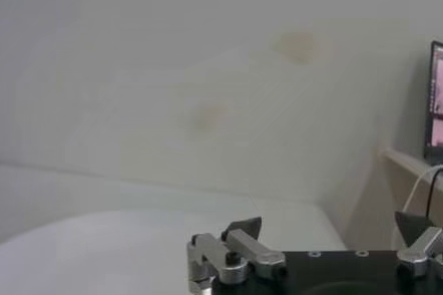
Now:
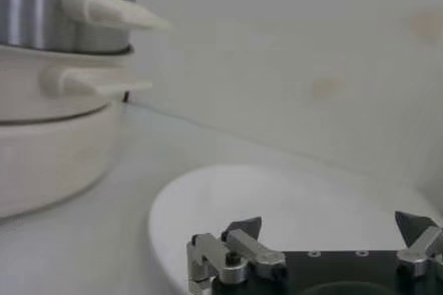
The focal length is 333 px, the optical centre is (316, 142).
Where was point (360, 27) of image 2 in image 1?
[231, 55]
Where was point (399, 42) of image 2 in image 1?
[273, 66]
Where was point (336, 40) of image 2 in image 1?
[208, 70]
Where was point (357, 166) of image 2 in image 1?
[253, 190]
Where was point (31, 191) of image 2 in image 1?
out of view
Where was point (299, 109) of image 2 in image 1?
[182, 143]
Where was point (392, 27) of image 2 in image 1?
[263, 52]
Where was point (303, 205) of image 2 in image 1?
[170, 244]
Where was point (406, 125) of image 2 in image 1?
[295, 144]
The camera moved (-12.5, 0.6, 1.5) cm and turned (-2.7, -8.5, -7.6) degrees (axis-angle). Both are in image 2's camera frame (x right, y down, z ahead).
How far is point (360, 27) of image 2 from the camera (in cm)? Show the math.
In image 1: (231, 55)
Lens distortion: small
Corrected for the turn = (231, 55) rotated by (2.7, 8.5, 7.6) degrees = (294, 33)
Shift in x = 294 - 360 = -66 px
Pixels from centre = 294 - 316 = -22 px
Depth = (focal length * move right - pixels from centre * move ahead) / shift = (333 * (-12.5) - (-22) * 1.5) / (-66) = (-4162.5 - (-33)) / (-66) = -4129.5 / (-66) = 62.6 cm
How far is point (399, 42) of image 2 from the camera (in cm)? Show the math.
In image 1: (273, 66)
Lens distortion: small
Corrected for the turn = (273, 66) rotated by (2.7, 8.5, 7.6) degrees = (334, 48)
Shift in x = 334 - 399 = -65 px
Pixels from centre = 334 - 316 = 18 px
Depth = (focal length * move right - pixels from centre * move ahead) / shift = (333 * (-12.5) - 18 * 1.5) / (-65) = (-4162.5 - 27) / (-65) = -4189.5 / (-65) = 64.5 cm
